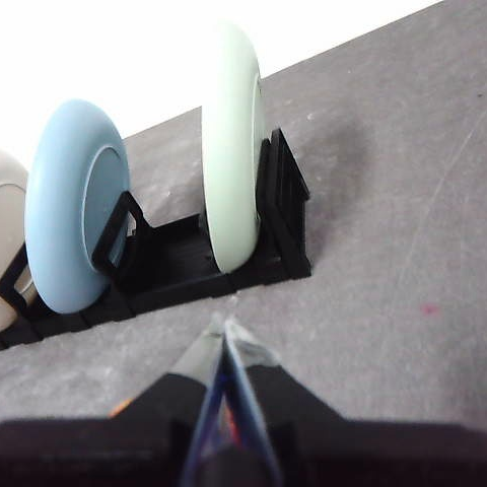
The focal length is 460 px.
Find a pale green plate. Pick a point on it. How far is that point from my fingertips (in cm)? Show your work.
Where the fingertips would meet: pixel (224, 330), depth ≈ 13.4 cm
Pale green plate: pixel (231, 141), depth ≈ 28.8 cm
Forward = object depth - fingertip depth = 28.8 - 13.4 = 15.4 cm
Right of the fingertips ≈ 0.4 cm
Down from the fingertips ≈ -8.9 cm
Straight-line distance = √(forward² + right² + down²) = √(15.4² + 0.4² + (-8.9)²) = 17.8 cm
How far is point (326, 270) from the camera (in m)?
0.374
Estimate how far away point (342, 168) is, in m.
0.464
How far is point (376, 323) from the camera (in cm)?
31.6
